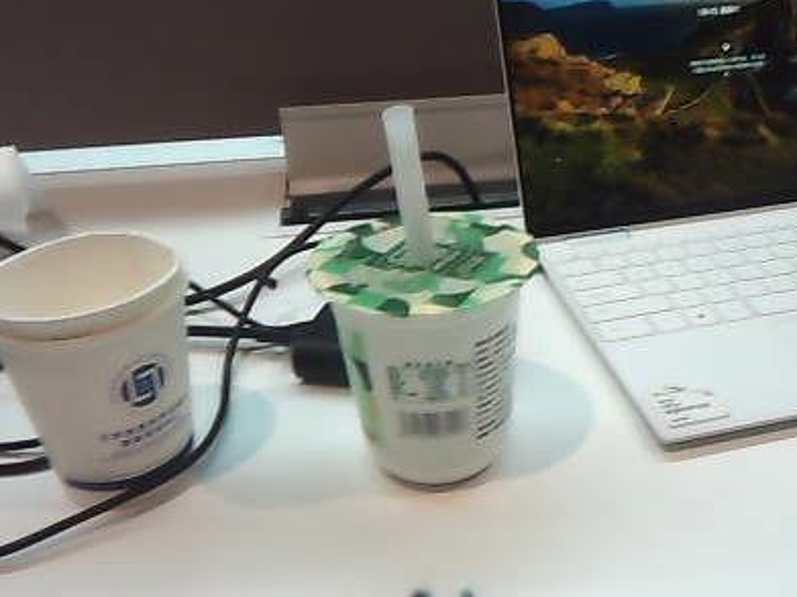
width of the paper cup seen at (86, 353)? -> 7.1 cm
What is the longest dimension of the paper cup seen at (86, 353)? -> 10.1 cm
